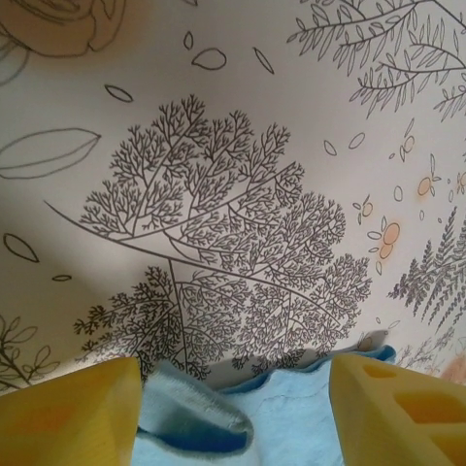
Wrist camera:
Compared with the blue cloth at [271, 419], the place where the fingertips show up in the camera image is higher.
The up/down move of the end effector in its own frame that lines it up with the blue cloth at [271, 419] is 6.5 cm down.
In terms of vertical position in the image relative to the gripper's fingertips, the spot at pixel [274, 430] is further down.
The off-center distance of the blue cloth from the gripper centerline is 1.6 cm right.
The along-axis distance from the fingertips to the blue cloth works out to 3.7 cm.
